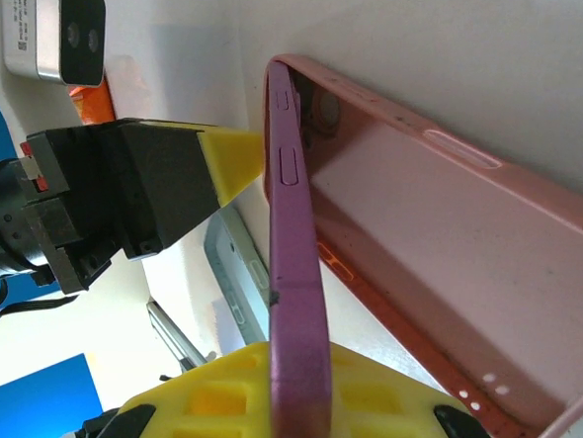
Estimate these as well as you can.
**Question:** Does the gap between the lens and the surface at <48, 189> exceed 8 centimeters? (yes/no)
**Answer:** Yes.

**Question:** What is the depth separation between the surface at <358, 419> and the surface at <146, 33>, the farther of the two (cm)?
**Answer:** 25.8 centimeters.

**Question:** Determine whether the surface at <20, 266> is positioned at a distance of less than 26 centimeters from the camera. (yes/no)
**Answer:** Yes.

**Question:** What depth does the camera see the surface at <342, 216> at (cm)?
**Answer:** 14.5 centimeters.

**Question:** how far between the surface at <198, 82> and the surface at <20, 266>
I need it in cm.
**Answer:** 15.1 centimeters.

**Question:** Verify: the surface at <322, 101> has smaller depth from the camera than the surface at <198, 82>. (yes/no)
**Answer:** Yes.

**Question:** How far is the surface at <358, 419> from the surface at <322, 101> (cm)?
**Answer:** 11.0 centimeters.

